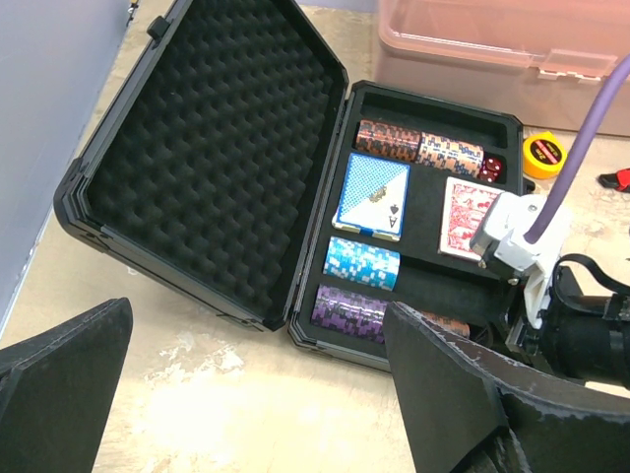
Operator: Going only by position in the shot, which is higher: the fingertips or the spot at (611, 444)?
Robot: The fingertips.
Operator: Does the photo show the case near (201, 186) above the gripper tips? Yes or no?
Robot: Yes.
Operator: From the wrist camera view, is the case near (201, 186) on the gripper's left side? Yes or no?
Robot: Yes.
